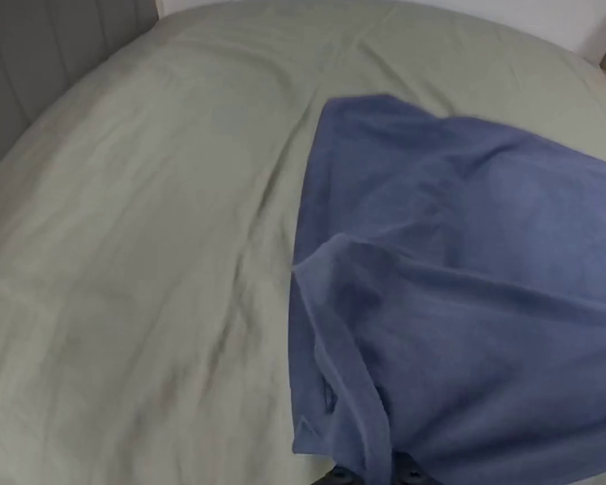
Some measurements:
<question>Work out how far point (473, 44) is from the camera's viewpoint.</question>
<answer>Roughly 530 mm.</answer>
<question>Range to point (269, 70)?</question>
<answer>Roughly 399 mm.</answer>
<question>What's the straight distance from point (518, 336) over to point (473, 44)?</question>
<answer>Roughly 635 mm.</answer>
